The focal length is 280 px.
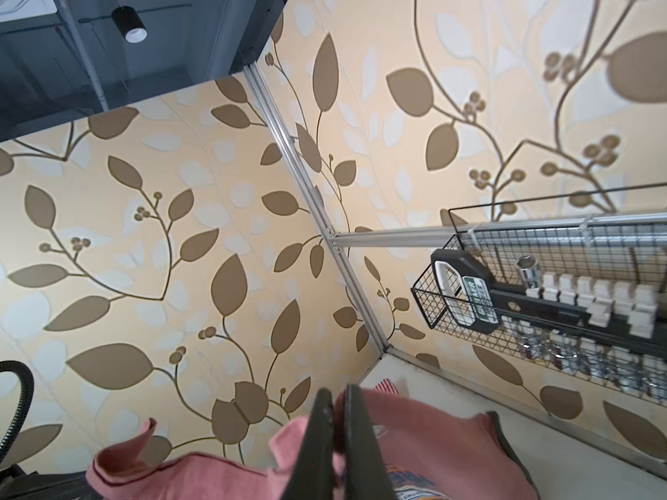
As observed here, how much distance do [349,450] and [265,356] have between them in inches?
32.54

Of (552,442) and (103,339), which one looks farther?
(103,339)

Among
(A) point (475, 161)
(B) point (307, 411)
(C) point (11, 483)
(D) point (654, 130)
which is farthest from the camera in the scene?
(B) point (307, 411)

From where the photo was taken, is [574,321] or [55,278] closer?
[574,321]

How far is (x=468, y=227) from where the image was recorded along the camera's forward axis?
0.50 meters

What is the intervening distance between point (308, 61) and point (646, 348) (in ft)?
2.26

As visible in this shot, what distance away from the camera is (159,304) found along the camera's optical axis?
0.69 meters

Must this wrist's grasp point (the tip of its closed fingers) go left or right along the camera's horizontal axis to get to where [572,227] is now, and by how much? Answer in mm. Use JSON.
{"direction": "right", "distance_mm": 312}

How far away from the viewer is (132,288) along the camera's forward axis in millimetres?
661

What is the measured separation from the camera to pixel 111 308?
0.64 metres

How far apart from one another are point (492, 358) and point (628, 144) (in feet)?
1.60

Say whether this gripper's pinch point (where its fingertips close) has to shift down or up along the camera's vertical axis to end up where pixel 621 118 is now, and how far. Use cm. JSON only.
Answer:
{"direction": "up", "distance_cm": 18.5}

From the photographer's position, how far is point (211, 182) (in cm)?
74.8

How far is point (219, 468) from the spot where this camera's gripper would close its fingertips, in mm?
295

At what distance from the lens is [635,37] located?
26.5cm

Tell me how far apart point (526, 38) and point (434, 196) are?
260 mm

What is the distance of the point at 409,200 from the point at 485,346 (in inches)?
14.15

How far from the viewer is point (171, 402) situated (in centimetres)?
70.6

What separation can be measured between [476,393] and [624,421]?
0.894ft

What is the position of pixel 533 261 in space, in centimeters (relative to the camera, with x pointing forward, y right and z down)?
(29.1, 21.0, 1.1)

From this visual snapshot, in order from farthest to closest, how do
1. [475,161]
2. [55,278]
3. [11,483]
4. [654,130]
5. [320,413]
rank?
1. [55,278]
2. [475,161]
3. [654,130]
4. [11,483]
5. [320,413]

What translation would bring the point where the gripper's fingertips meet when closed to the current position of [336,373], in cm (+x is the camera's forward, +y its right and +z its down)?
(86.5, 1.1, 34.5)

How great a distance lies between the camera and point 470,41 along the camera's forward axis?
14.52 inches

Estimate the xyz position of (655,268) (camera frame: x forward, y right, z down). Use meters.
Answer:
(0.342, 0.400, 0.022)

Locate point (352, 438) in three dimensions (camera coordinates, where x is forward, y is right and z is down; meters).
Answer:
(0.072, 0.005, 0.044)

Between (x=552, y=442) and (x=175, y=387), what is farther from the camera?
(x=175, y=387)

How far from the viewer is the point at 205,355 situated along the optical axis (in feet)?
2.45
